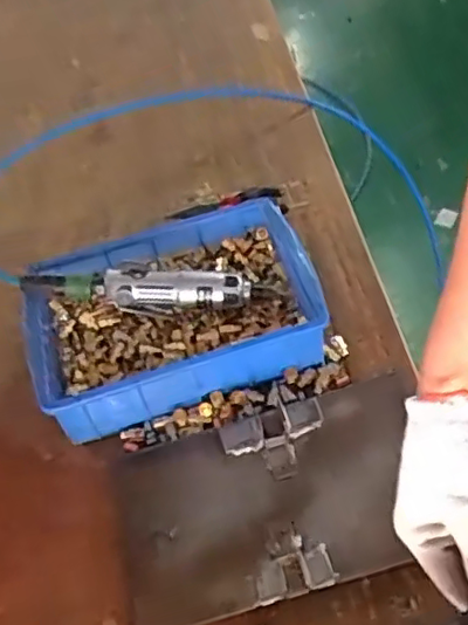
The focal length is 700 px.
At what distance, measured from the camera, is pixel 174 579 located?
617 millimetres

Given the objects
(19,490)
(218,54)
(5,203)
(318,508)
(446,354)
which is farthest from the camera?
(218,54)

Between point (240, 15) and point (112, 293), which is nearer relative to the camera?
point (112, 293)

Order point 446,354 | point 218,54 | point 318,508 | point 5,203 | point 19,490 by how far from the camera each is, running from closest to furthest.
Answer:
1. point 446,354
2. point 318,508
3. point 19,490
4. point 5,203
5. point 218,54

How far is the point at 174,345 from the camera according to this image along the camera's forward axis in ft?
2.482

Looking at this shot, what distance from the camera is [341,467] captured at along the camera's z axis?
2.161ft

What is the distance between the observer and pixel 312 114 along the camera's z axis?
102.6cm

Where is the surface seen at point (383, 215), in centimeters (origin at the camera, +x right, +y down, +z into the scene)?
(43.5, -28.1, 199.7)

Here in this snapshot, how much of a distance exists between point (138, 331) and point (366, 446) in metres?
0.271

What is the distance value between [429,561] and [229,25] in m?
1.104

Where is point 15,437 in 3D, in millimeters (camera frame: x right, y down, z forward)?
(-228, 130, 755)

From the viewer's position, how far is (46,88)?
1174 millimetres

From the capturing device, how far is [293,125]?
1024 millimetres

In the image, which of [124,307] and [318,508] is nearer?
[318,508]

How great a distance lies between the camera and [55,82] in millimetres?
1184

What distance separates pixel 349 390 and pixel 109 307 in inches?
10.74

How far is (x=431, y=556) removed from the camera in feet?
1.436

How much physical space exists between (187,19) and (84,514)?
0.947 metres

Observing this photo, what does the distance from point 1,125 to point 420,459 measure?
100.5 centimetres

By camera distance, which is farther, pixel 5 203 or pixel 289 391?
pixel 5 203

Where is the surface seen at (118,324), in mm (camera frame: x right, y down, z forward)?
(-124, 13, 765)

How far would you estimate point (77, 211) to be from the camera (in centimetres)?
107.6

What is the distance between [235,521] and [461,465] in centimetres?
27.1
